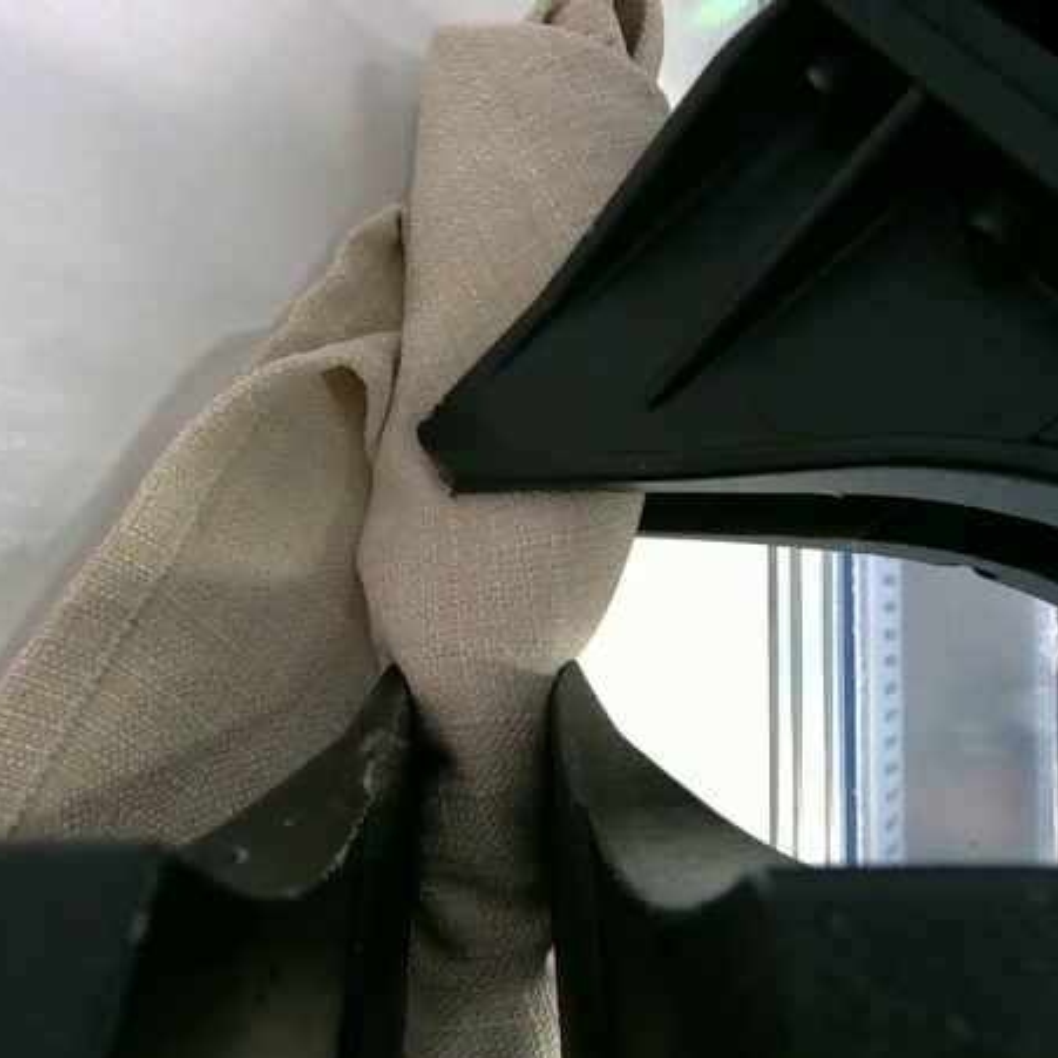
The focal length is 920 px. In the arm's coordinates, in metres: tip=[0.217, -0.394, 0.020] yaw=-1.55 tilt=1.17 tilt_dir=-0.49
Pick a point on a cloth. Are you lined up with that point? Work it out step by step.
Cloth: pixel (477, 728)
Going straight down, the gripper lands at: (409, 677)
Error right in the picture: about -0.013 m (as if seen from straight overhead; perspective puts the point's pixel right of the landing spot)
Error up in the picture: about -0.005 m
Picture right, in the arm's axes = (cos(yaw), sin(yaw)) = (cos(-1.55), sin(-1.55)) = (0.021, -1.000)
Picture up, in the arm's axes = (-sin(yaw), cos(yaw)) = (1.000, 0.021)
Move = error right * picture right + error up * picture up = -0.013 * (0.021, -1.000) + (-0.005) * (1.000, 0.021) = (-0.005, 0.013) m
New position = tip + move = (0.217, -0.394) + (-0.005, 0.013) = (0.212, -0.381) m
Length of the move = sqrt((-0.005)^2 + 0.013^2) = 0.014 m
Lined up (within 0.02 m)? 0.014 < 0.02, so yes
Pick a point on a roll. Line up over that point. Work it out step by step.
Roll: pixel (482, 529)
Going straight down, the gripper lands at: (409, 677)
Error right in the picture: about -0.010 m (as if seen from straight overhead; perspective puts the point's pixel right of the landing spot)
Error up in the picture: about 0.023 m
Picture right, in the arm's axes = (cos(yaw), sin(yaw)) = (cos(-1.55), sin(-1.55)) = (0.021, -1.000)
Picture up, in the arm's axes = (-sin(yaw), cos(yaw)) = (1.000, 0.021)
Move = error right * picture right + error up * picture up = -0.010 * (0.021, -1.000) + 0.023 * (1.000, 0.021) = (0.023, 0.010) m
New position = tip + move = (0.217, -0.394) + (0.023, 0.010) = (0.240, -0.384) m
Length of the move = sqrt(0.023^2 + 0.010^2) = 0.025 m
Lined up already (within 0.02 m)? 0.025 >= 0.02, so no
